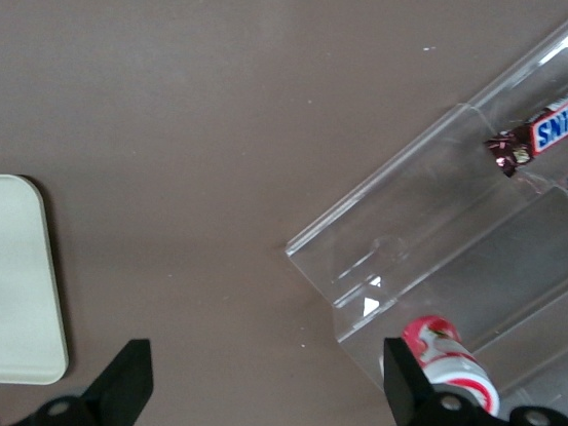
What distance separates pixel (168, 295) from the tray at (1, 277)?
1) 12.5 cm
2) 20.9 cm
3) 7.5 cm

2) 20.9 cm

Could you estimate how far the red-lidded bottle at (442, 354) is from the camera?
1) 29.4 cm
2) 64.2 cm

1) 29.4 cm

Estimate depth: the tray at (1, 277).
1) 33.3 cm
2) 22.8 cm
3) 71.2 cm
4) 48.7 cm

4) 48.7 cm

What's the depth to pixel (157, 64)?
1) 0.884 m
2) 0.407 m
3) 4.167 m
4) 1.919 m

2) 0.407 m

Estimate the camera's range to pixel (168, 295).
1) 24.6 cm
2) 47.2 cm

2) 47.2 cm

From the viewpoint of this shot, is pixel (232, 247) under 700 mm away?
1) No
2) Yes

2) Yes

